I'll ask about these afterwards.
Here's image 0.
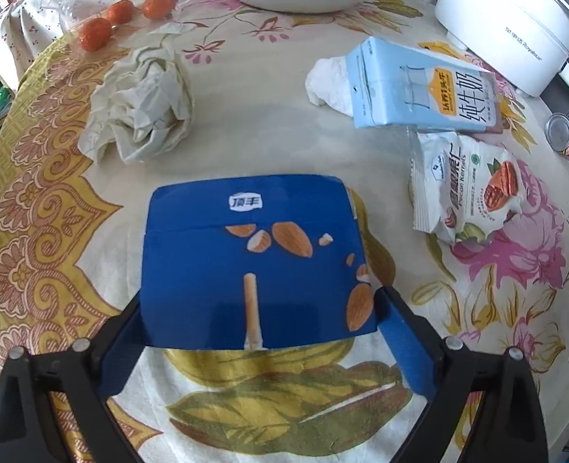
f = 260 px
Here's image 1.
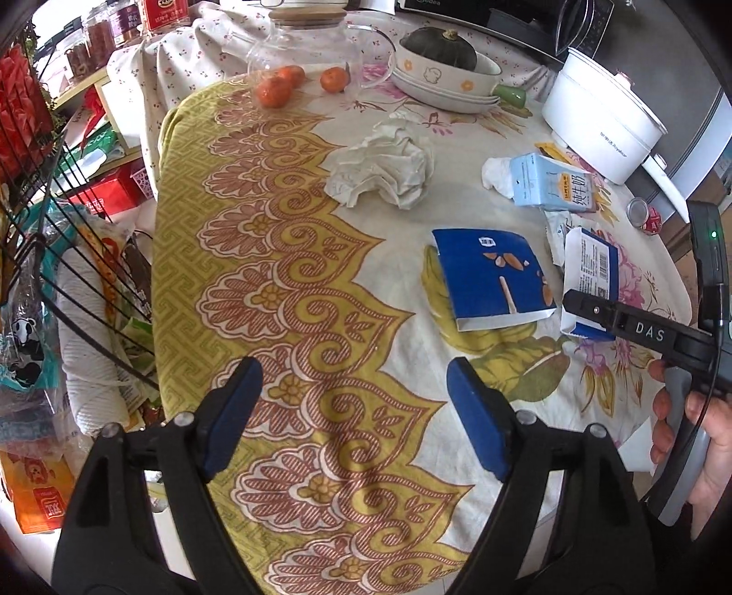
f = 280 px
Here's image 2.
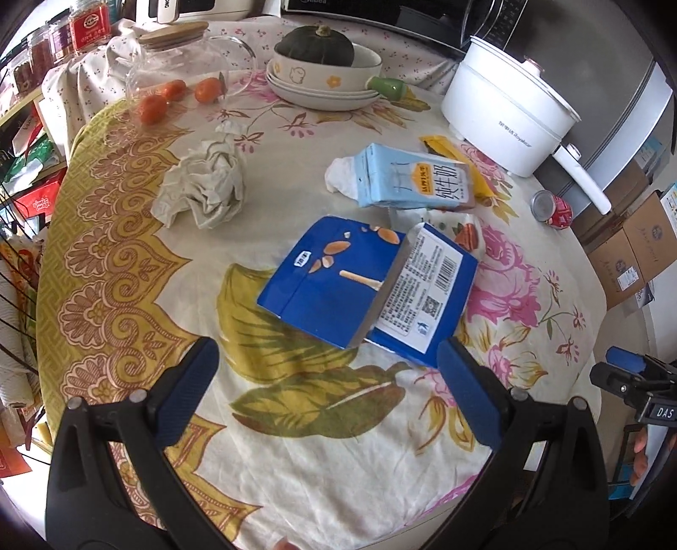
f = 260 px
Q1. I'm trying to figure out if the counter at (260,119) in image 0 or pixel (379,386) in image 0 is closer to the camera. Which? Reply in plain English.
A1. Looking at the counter at (260,119) in image 0 and pixel (379,386) in image 0, the camera sits closer to pixel (379,386) in image 0.

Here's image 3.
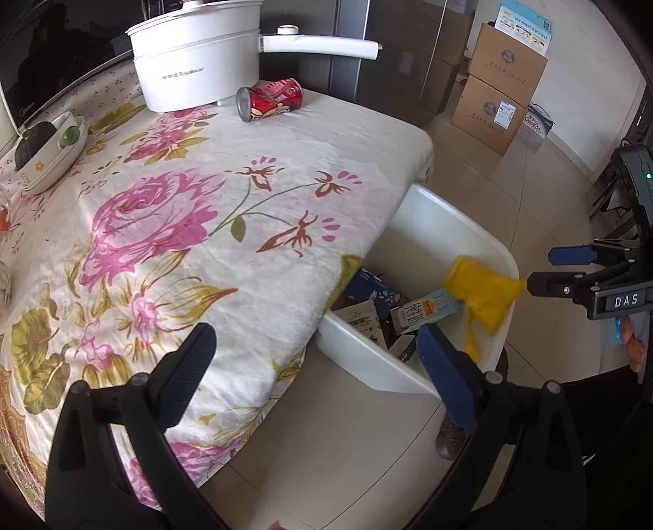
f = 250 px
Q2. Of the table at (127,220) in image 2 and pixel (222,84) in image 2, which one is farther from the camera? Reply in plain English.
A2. Of pixel (222,84) in image 2 and the table at (127,220) in image 2, the more distant from the viewpoint is pixel (222,84) in image 2.

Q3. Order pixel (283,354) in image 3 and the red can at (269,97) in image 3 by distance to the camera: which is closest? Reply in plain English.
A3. Of pixel (283,354) in image 3 and the red can at (269,97) in image 3, the one in front from the camera's view is pixel (283,354) in image 3.

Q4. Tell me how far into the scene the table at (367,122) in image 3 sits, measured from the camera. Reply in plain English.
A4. The table at (367,122) in image 3 sits 0.306 metres from the camera.

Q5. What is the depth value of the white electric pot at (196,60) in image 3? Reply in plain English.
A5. The camera sees the white electric pot at (196,60) in image 3 at a depth of 0.240 metres.

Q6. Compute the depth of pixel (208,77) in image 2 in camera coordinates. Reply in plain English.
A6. The estimated depth of pixel (208,77) in image 2 from the camera is 0.260 metres.

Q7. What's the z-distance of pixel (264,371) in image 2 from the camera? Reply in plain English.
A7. Measured from the camera, pixel (264,371) in image 2 is 0.152 metres away.

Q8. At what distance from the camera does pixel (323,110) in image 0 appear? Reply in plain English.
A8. Looking through the camera, pixel (323,110) in image 0 is about 0.157 metres away.

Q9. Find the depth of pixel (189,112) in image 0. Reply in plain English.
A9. From the look of it, pixel (189,112) in image 0 is 0.125 metres from the camera.

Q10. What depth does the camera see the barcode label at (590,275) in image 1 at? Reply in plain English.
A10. In camera coordinates, the barcode label at (590,275) in image 1 has a depth of 0.172 metres.

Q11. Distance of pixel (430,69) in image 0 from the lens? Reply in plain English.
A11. Pixel (430,69) in image 0 lies at roughly 0.107 metres from the camera.

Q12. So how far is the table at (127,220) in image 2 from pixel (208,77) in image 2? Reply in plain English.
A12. The distance of the table at (127,220) in image 2 from pixel (208,77) in image 2 is about 0.235 metres.

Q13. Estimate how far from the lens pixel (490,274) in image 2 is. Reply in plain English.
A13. The distance from the camera to pixel (490,274) in image 2 comes out to 0.224 metres.

